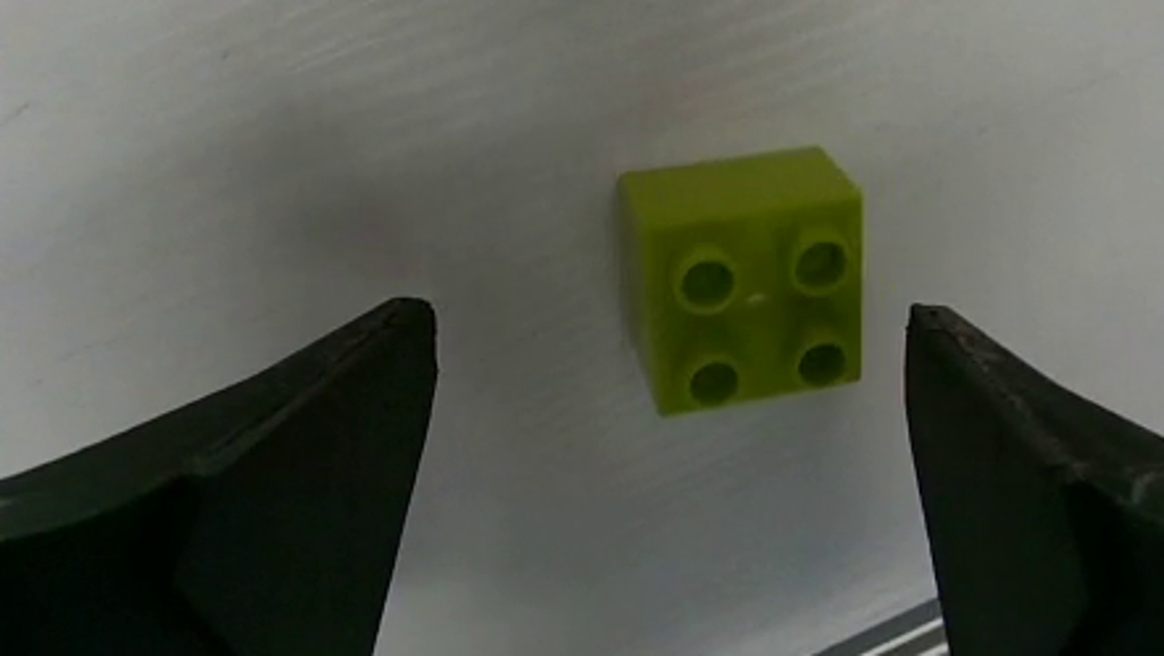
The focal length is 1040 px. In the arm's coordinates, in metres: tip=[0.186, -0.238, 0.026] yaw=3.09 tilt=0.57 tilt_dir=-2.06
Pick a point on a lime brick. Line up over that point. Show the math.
Lime brick: at (741, 251)
Spot straight below the gripper: (664, 326)
Error right in the image ~ 0.009 m
Error up in the image ~ 0.012 m
Image right, in the arm's axes = (cos(yaw), sin(yaw)) = (cos(3.09), sin(3.09)) = (-0.999, 0.052)
Image up, in the arm's axes = (-sin(yaw), cos(yaw)) = (-0.052, -0.999)
Move = error right * image right + error up * image up = 0.009 * (-0.999, 0.052) + 0.012 * (-0.052, -0.999) = (-0.010, -0.012) m
Goal = tip + move = (0.186, -0.238) + (-0.010, -0.012) = (0.176, -0.250) m
Length of the move = sqrt((-0.010)**2 + (-0.012)**2) = 0.016 m
Already lined up (within 0.02 m)? 0.016 < 0.02, so yes
